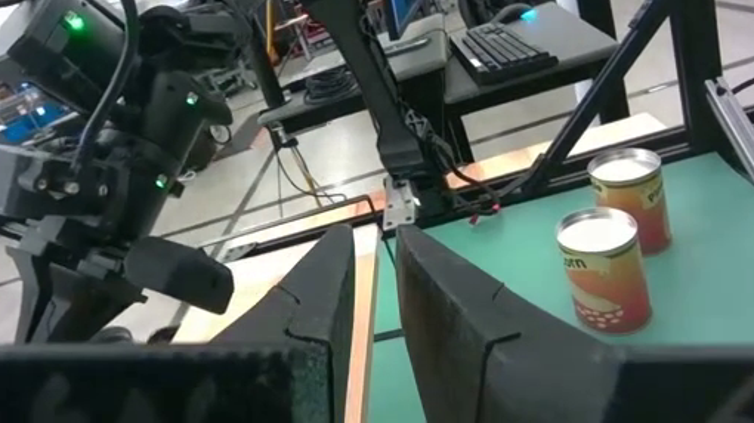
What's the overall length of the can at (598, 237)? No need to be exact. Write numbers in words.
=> One hundred fifteen millimetres.
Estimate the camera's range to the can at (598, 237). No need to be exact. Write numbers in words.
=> Four hundred twenty-six millimetres.
